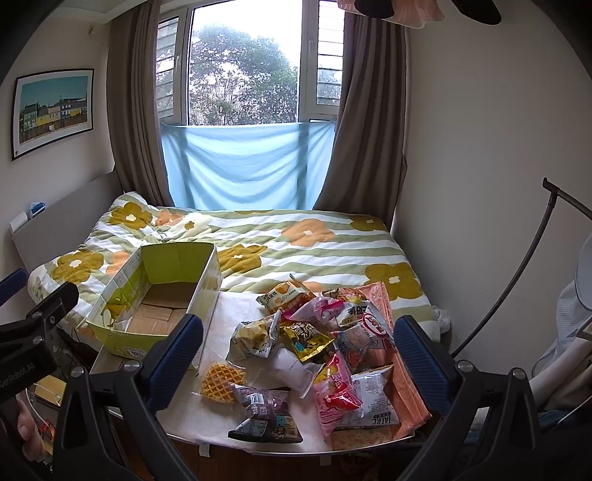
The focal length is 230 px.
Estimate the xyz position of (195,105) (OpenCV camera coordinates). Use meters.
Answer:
(-0.751, -1.099, 1.325)

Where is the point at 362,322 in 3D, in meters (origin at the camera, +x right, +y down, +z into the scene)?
(0.133, 0.141, 0.424)

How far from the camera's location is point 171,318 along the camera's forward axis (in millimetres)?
499

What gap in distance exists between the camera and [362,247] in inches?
45.15

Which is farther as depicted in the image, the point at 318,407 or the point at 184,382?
the point at 184,382

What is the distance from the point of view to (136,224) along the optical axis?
1172 millimetres

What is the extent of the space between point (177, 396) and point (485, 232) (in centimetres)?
104.6

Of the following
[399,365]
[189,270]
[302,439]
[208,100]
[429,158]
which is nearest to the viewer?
[302,439]

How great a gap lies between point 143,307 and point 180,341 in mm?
572

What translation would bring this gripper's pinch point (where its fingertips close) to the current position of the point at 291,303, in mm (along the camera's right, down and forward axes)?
(-11, 83, 388)

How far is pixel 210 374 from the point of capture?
0.370 m

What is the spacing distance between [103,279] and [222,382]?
0.879 metres

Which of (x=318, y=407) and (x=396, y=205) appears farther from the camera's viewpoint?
(x=396, y=205)

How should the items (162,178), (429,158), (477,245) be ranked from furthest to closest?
(162,178) → (429,158) → (477,245)

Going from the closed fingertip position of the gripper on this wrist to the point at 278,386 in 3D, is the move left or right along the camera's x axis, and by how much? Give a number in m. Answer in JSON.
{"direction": "left", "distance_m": 0.034}

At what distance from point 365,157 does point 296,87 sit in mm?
710

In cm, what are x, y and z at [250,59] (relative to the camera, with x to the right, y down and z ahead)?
(-32.0, -137.2, 116.0)

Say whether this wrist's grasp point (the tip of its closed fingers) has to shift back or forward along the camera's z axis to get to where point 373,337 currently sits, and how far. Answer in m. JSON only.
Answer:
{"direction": "forward", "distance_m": 0.262}

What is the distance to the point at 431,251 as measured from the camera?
1.045 metres

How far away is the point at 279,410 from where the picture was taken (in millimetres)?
289

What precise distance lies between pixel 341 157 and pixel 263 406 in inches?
57.75

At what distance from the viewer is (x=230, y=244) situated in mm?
1177

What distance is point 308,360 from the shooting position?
1.321 ft

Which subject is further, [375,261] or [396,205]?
[396,205]

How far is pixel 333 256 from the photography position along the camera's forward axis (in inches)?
42.57

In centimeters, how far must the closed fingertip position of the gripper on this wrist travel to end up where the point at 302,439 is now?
30.6

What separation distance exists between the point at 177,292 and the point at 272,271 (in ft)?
1.501
